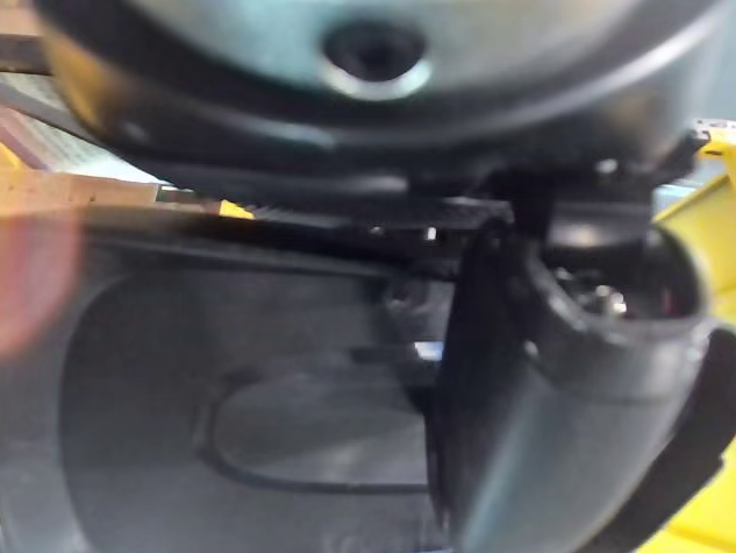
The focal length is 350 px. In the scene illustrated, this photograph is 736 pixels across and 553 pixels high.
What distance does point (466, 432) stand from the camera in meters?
0.064

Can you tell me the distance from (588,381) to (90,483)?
0.370ft

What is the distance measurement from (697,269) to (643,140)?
0.023 m

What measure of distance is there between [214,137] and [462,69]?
3.6cm

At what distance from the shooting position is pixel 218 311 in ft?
0.265

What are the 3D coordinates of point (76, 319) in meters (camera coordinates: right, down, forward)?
(-0.065, 0.010, 0.079)

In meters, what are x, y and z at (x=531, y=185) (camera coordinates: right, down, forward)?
(0.026, -0.014, 0.054)

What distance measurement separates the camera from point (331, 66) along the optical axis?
46 mm

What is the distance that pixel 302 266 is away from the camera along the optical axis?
0.264ft

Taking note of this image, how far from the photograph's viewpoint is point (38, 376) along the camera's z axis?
8.0 centimetres

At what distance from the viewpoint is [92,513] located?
86mm

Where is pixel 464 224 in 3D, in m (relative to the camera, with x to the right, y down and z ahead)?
(0.019, -0.010, 0.068)

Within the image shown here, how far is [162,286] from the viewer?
0.260ft

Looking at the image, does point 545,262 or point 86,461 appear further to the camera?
point 86,461

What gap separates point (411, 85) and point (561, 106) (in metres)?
0.020

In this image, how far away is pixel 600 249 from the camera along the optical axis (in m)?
0.052

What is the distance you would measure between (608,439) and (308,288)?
64mm

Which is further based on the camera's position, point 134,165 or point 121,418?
point 121,418

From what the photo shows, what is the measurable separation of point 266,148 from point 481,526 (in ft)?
0.251

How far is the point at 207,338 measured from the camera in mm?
82
